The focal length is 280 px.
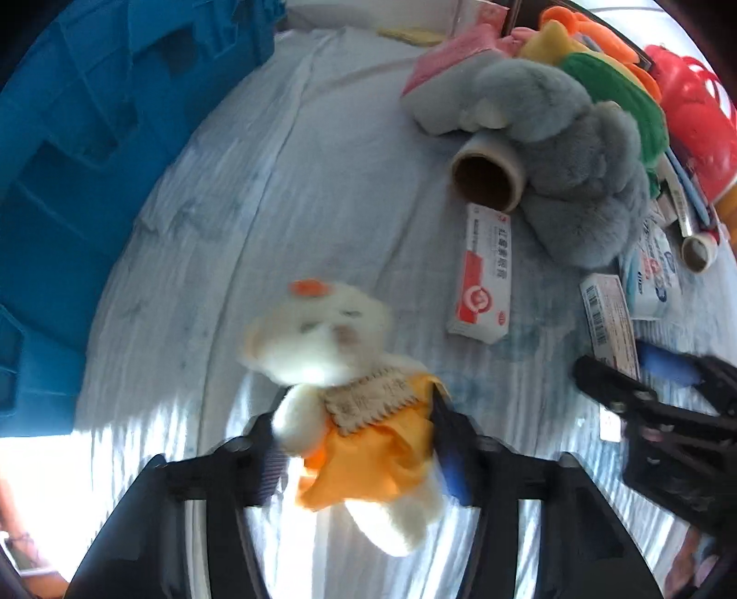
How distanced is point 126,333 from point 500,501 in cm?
19.2

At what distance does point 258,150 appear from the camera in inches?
6.72

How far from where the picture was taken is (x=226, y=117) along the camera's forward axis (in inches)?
7.59

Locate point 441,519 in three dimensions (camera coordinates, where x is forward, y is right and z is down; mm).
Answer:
(99, 35, 91)

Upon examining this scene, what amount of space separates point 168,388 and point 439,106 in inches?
9.28

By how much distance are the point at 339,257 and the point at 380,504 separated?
0.368 ft

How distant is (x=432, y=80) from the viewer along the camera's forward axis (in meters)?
0.137

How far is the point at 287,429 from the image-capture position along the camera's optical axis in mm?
81

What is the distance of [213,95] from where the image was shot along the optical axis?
0.622ft

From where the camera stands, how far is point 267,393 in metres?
0.117

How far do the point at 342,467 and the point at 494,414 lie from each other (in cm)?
7.7

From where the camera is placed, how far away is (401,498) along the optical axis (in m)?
0.082

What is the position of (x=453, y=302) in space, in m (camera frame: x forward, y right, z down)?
(0.134, 0.044, -0.006)

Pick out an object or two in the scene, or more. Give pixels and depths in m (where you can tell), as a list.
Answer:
- blue crate (83, 138)
- bear (341, 369): 0.092 m

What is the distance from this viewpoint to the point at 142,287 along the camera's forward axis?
0.444ft

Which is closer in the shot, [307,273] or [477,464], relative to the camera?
[477,464]

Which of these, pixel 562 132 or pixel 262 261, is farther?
pixel 262 261

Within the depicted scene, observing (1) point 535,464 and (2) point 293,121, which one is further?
(2) point 293,121
